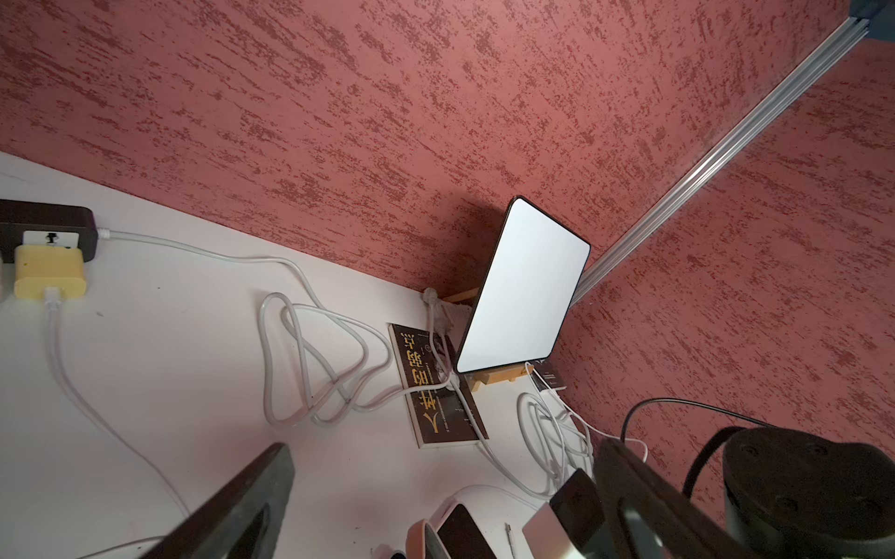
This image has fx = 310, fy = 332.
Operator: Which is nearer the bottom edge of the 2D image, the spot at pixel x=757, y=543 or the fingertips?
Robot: the spot at pixel x=757, y=543
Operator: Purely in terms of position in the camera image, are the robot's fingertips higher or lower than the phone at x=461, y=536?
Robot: higher
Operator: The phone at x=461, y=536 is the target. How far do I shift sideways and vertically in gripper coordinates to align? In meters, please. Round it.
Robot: right 0.02, down 0.35
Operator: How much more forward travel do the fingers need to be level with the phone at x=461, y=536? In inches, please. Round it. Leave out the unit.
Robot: 6
